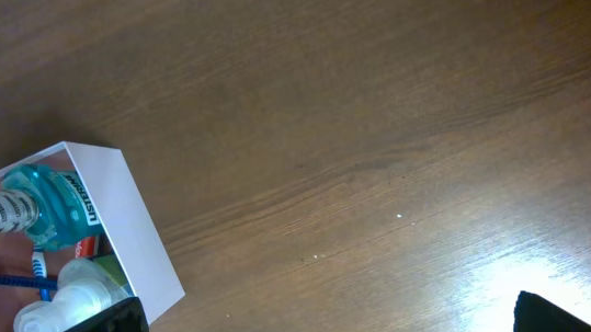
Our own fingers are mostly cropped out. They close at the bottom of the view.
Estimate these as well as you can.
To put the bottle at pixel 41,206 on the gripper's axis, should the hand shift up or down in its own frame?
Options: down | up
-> down
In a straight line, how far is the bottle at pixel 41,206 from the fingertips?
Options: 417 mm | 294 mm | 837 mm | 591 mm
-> 294 mm
